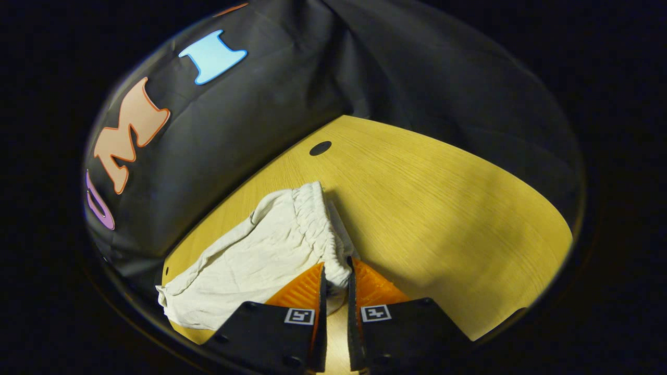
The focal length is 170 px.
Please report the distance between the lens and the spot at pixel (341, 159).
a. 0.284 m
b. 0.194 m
a.
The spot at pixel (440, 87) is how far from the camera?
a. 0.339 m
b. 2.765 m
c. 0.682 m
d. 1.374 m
a.
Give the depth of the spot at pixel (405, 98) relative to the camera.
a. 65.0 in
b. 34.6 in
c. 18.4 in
c.
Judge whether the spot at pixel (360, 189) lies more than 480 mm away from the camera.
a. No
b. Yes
a.
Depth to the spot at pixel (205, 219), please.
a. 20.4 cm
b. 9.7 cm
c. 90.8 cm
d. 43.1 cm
d.
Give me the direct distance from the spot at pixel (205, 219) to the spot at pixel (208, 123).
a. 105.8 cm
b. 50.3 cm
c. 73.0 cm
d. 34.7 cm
d.
